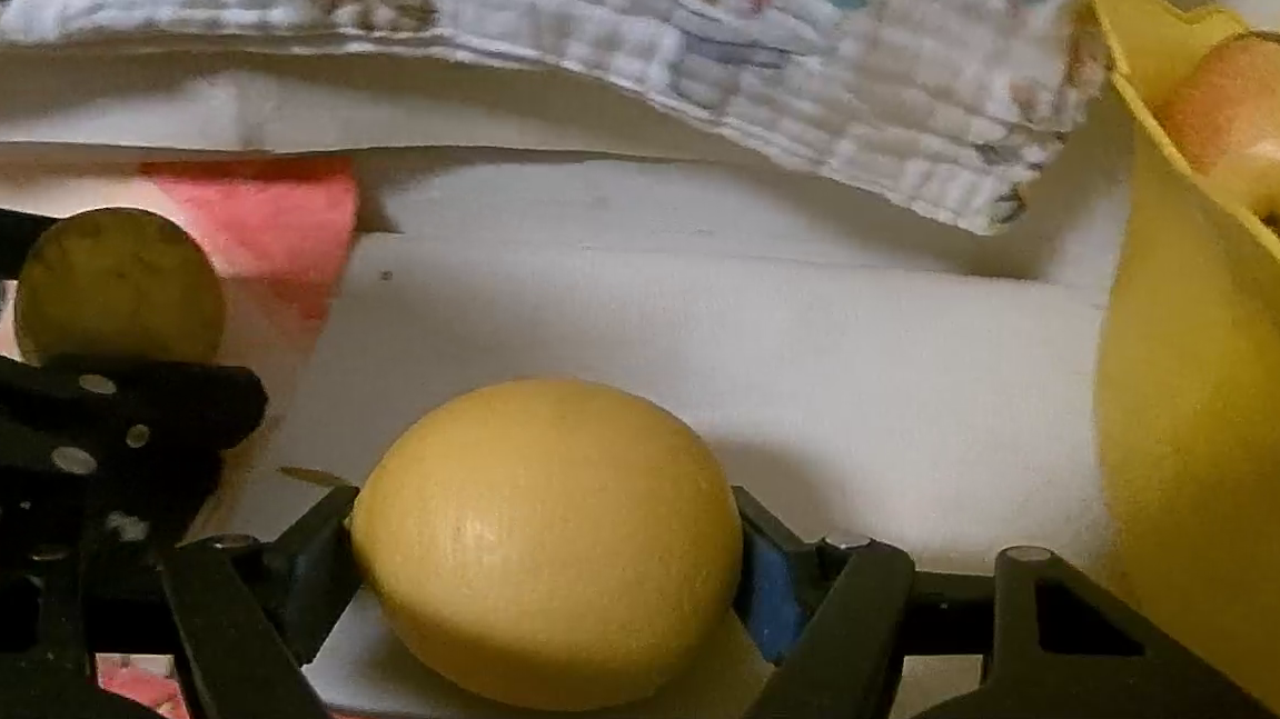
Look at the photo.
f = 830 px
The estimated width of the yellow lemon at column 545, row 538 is 5.1 cm.
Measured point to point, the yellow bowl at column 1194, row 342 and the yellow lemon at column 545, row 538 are 10.7 cm apart.
